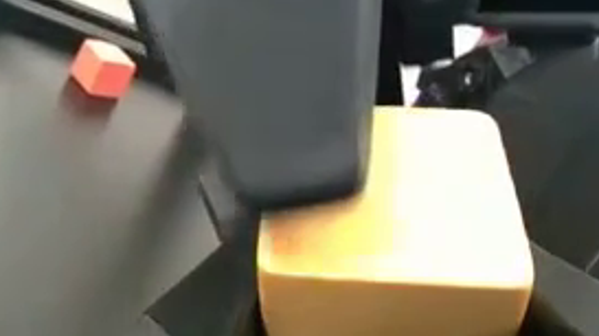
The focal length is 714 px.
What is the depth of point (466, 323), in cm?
7.3
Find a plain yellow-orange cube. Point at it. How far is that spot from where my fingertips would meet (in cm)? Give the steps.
Where the fingertips would meet: pixel (376, 254), depth ≈ 11.0 cm
Plain yellow-orange cube: pixel (394, 266), depth ≈ 6.9 cm
Ahead = object depth - fingertip depth = 6.9 - 11.0 = -4.1 cm
Right of the fingertips ≈ -0.2 cm
Down from the fingertips ≈ -0.6 cm
Total distance = sqrt(ahead^2 + right^2 + down^2) = sqrt((-4.1)^2 + (-0.2)^2 + (-0.6)^2) = 4.1 cm
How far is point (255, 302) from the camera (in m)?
0.081
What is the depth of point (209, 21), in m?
0.074
